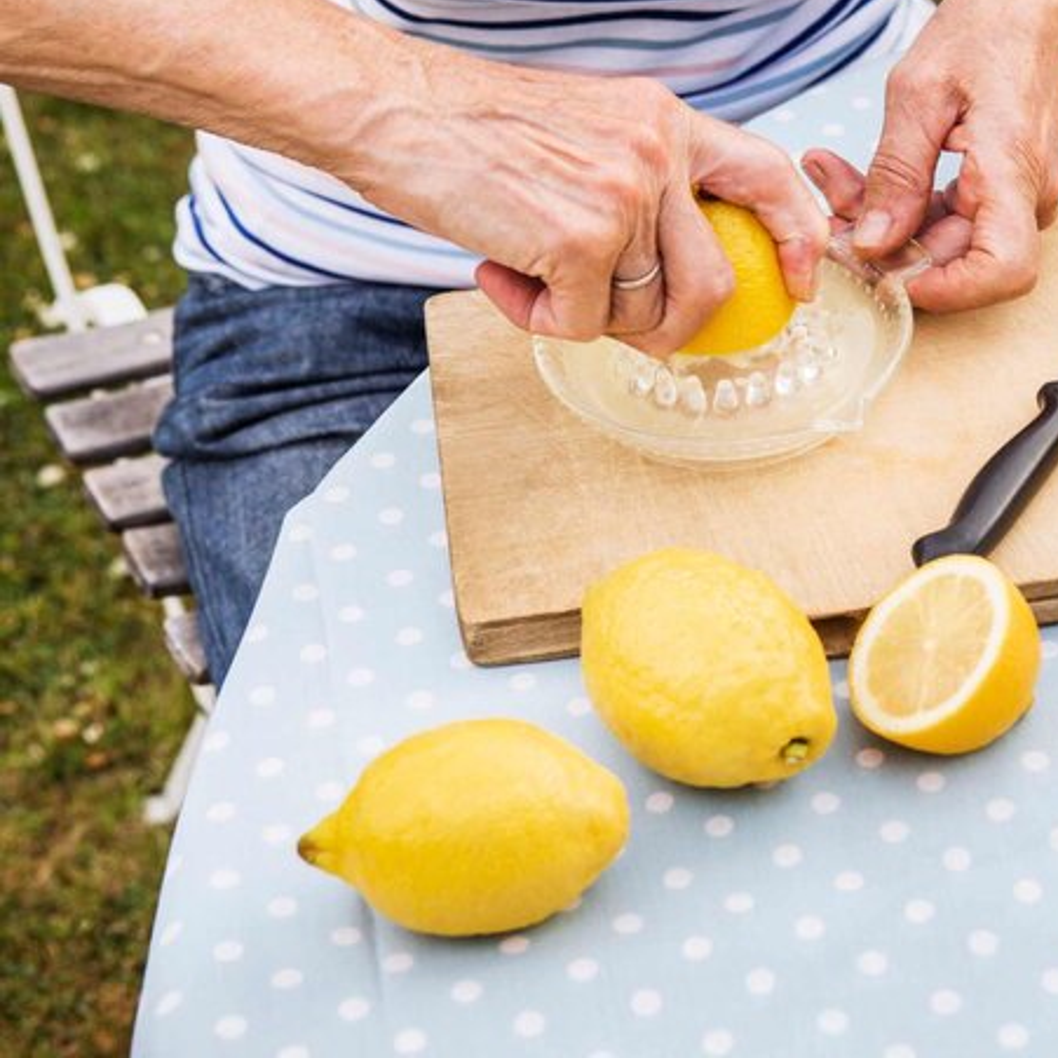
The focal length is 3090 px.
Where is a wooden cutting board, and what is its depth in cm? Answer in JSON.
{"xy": [913, 449], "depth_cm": 105.8}
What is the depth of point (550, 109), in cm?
106.1
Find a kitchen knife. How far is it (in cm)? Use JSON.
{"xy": [1049, 423], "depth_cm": 104.4}
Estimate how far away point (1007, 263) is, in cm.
110.1
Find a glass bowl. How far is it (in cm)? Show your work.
Pixel: (747, 383)
Edges: (578, 416), (911, 336)
Span in the image = √((911 - 578)² + (416 - 336)²) = 342 px
Real span ≈ 12.2 cm
Distance from the camera = focal length × real span / span in the image = 3090 × 12.2 / 342 = 110.2 cm
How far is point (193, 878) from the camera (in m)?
0.938
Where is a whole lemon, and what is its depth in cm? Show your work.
Pixel: (475, 829)
Edges: (301, 852), (627, 808)
Span in the image = √((627 - 301)² + (852 - 808)²) = 329 px
Real span ≈ 9.5 cm
Distance from the camera = focal length × real span / span in the image = 3090 × 9.5 / 329 = 89.2 cm
